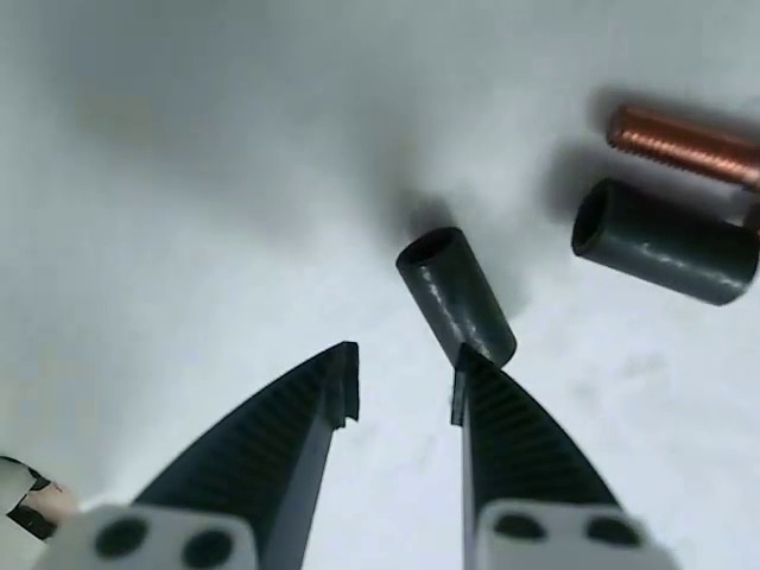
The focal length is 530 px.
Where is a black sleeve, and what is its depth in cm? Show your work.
Location: (457, 298)
Endpoints: (422, 236), (482, 356)
Span in pixels = √((482 - 422)² + (356 - 236)²) = 134 px
True span ≈ 3.3 cm
Distance = focal length · true span / span in pixels = 530 · 3.3 / 134 = 13.1 cm
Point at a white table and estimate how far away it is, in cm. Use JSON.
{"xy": [179, 178], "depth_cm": 13.7}
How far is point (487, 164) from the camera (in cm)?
12.6
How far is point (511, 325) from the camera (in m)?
0.146
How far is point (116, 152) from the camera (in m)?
0.136
